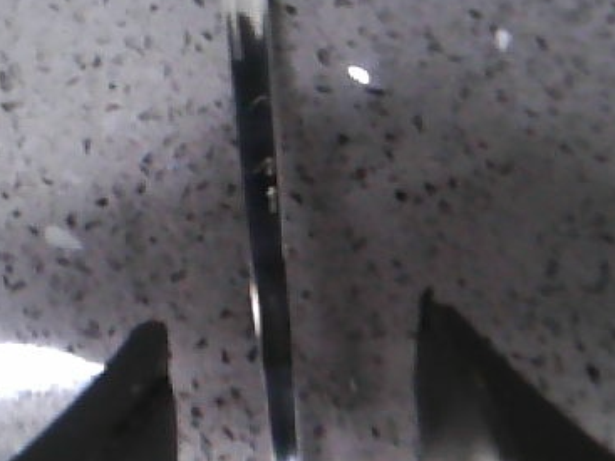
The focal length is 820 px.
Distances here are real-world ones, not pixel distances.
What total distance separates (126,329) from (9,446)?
1.16 inches

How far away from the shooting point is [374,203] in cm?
15.1

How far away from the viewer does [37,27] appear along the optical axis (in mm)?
141

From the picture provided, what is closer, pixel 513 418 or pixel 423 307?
pixel 513 418

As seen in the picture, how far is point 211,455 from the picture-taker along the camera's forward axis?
15.5 cm

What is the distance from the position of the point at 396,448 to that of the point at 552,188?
5.6 cm

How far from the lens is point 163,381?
101mm

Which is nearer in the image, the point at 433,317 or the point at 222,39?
the point at 433,317

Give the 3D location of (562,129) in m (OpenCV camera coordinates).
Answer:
(0.046, -0.018, 0.152)

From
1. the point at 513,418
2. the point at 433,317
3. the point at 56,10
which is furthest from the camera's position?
the point at 56,10

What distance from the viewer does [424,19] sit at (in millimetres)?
146

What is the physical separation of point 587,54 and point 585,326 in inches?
1.97

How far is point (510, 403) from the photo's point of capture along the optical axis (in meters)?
0.09

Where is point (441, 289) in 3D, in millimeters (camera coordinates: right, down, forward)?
(25, 11, 154)

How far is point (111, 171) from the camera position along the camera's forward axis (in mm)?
146

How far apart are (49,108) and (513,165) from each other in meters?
0.08

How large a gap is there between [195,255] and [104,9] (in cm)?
4.7

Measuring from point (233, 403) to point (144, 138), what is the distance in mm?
51

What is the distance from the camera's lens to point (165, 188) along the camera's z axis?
147 millimetres

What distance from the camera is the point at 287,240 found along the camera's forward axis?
0.15m

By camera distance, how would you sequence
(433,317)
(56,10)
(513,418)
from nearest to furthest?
(513,418)
(433,317)
(56,10)

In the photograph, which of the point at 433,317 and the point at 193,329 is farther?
the point at 193,329

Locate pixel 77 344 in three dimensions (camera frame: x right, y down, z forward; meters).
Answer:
(-0.041, 0.020, 0.150)
